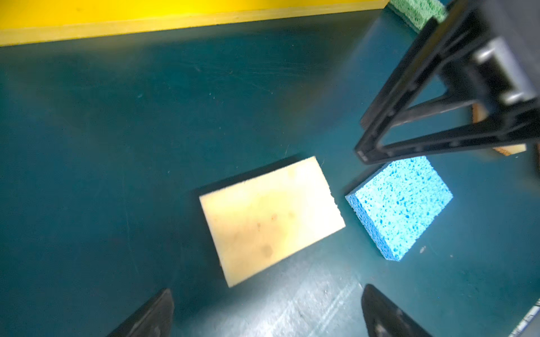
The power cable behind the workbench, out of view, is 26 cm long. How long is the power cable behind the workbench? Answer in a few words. 26 cm
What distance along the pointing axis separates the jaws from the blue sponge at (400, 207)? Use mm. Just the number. 109
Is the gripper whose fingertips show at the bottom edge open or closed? It is open
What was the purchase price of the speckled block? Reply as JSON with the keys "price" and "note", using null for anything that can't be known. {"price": null, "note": "can't tell from the photo"}
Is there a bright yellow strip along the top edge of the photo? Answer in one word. Yes
